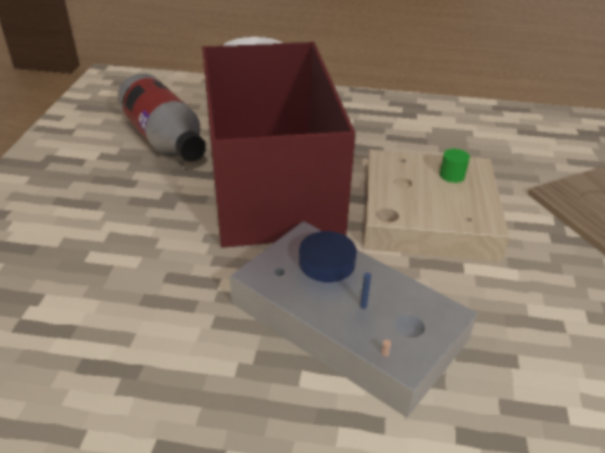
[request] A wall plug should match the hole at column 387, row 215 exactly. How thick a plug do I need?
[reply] 21 mm
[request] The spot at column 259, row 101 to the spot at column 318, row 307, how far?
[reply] 305 mm
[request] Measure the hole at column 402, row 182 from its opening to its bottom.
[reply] 5 mm
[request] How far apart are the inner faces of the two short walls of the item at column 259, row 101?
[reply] 185 mm
